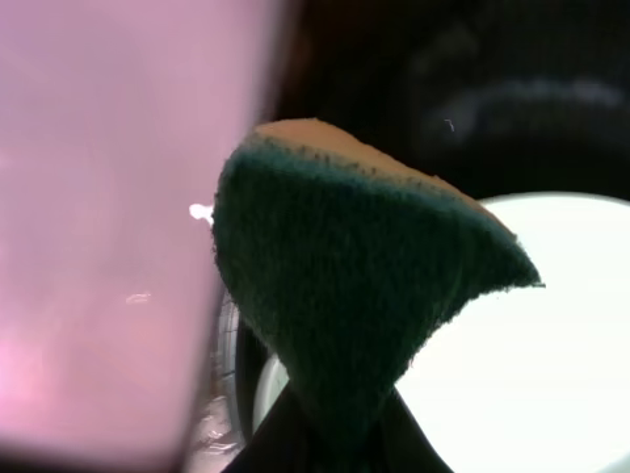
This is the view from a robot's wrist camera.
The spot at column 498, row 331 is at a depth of 16.4 centimetres.
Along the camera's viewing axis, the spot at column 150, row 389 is 18.1 centimetres out.
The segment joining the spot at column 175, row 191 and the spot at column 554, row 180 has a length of 12.8 centimetres.
